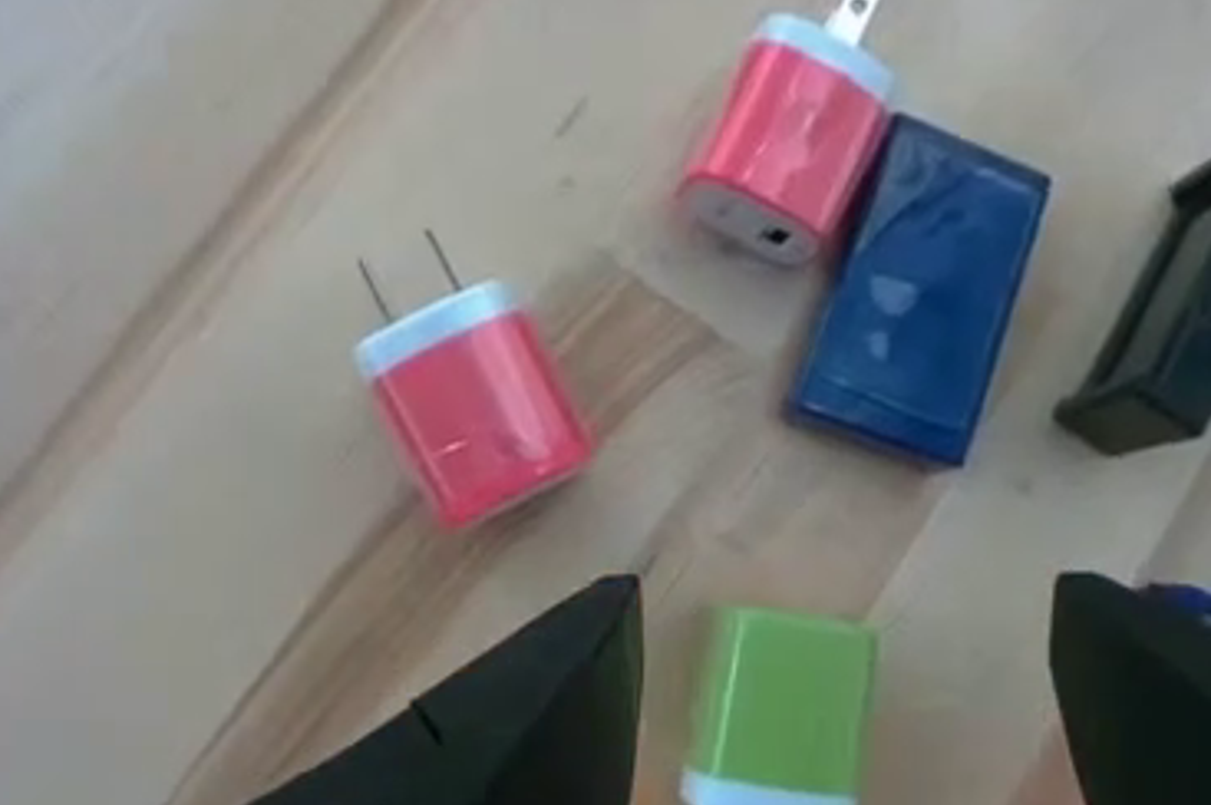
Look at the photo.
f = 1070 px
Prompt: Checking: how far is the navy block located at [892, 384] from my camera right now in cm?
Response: 19.3 centimeters.

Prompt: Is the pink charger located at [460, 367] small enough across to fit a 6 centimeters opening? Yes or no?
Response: Yes.

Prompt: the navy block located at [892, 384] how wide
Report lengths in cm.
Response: 3.2 centimeters.

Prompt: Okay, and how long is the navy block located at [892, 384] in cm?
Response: 6.0 centimeters.

